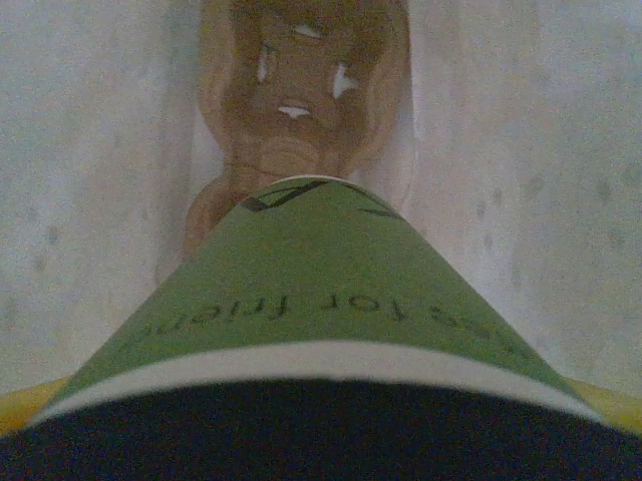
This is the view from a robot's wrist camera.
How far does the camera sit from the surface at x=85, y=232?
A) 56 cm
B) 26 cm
B

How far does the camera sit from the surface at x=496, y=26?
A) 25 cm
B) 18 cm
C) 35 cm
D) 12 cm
A

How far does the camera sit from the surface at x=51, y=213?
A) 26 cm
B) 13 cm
A

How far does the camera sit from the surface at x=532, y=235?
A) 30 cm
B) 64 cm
A

